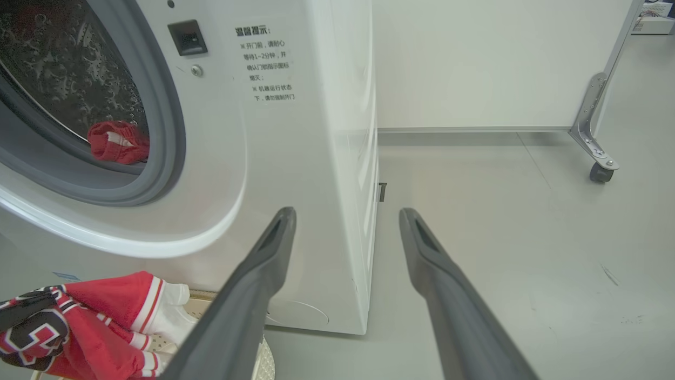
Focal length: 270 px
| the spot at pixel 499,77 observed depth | 27.3 in. |
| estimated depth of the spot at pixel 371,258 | 20.2 in. |
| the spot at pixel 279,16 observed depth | 5.8 in. |
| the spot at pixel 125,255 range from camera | 14.0 in. |
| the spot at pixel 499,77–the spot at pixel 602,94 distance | 11.6 in. |
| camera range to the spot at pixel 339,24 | 8.2 in. |
